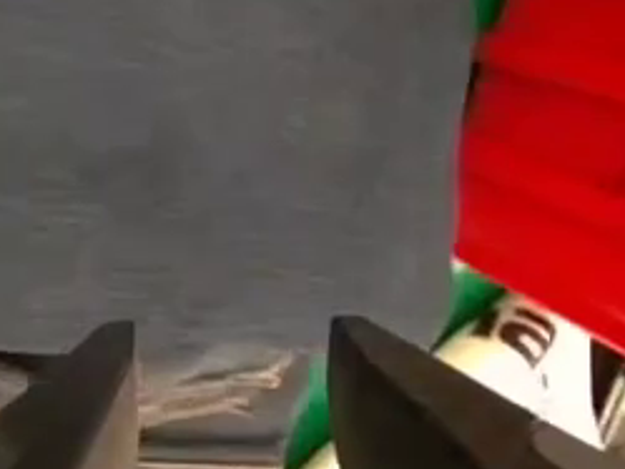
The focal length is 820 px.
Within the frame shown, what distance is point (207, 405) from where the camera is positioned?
23.1 centimetres

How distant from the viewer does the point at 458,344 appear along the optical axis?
0.333 meters

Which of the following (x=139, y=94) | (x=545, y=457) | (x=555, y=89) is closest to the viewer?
(x=545, y=457)

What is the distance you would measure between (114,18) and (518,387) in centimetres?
23.3

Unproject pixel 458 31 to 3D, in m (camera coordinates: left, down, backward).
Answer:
(-0.040, -0.058, -0.245)

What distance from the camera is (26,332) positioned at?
184mm

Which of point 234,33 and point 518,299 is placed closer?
point 234,33

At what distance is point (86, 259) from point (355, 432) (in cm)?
11.0

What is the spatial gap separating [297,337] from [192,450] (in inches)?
1.80

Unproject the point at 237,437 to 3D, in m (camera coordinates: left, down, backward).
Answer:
(0.023, 0.061, -0.244)

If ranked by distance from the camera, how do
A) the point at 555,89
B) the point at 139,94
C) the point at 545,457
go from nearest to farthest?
1. the point at 545,457
2. the point at 139,94
3. the point at 555,89

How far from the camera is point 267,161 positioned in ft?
0.697

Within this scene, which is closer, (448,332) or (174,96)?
(174,96)

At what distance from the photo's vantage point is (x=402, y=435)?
8.3 cm

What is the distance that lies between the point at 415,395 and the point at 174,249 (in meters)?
0.127

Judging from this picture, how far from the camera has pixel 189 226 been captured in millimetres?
204

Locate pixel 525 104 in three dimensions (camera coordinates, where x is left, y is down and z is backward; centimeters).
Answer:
(-6.3, -4.0, -26.6)

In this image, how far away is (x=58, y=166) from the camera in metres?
0.178

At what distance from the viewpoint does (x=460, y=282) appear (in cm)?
32.6

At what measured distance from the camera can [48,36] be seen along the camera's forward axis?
0.166m

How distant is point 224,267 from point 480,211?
105mm

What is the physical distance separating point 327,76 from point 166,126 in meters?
0.048
